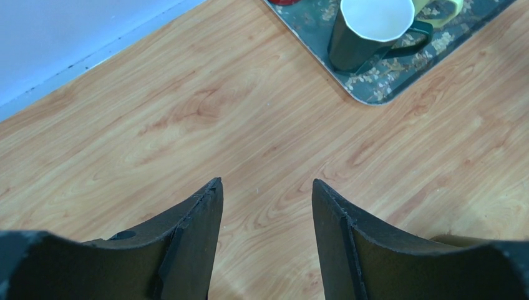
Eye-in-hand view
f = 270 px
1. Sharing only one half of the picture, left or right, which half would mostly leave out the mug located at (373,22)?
left
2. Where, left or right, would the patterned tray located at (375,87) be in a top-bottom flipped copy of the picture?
right
